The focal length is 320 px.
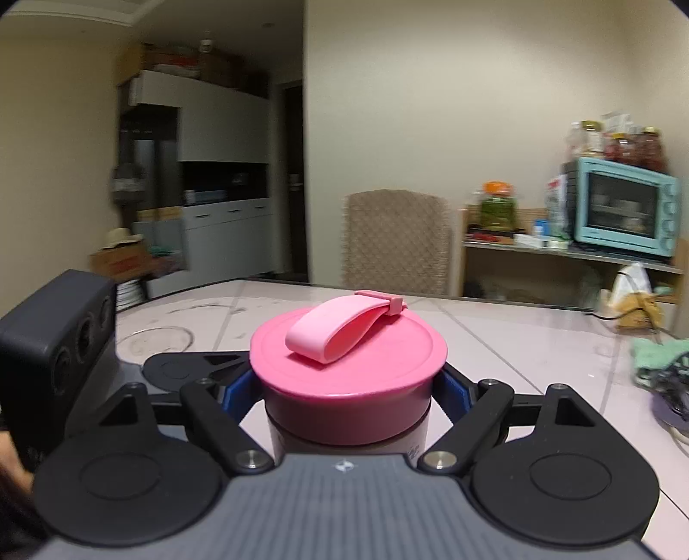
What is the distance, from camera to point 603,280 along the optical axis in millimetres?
811

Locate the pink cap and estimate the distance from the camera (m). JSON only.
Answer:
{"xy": [349, 366], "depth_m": 0.115}

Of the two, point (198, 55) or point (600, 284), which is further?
point (198, 55)

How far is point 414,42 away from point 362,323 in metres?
1.49

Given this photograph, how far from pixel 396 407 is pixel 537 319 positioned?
487 mm

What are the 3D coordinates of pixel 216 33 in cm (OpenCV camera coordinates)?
(-100.8, -199.0, 173.0)

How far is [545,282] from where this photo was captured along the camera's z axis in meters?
1.11

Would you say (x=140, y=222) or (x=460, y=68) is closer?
(x=460, y=68)

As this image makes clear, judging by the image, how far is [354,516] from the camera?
1.58 inches

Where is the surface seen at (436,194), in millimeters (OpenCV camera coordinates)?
(370, -400, 1251)

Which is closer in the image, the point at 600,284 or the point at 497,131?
the point at 600,284

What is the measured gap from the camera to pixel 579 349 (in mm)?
372

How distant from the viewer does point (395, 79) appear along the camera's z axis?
3.845 feet

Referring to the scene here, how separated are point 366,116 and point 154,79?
1.65 m

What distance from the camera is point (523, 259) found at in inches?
44.34

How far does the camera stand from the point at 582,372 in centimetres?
31.7

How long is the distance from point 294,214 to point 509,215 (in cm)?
247.4

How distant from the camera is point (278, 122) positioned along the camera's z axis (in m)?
2.92
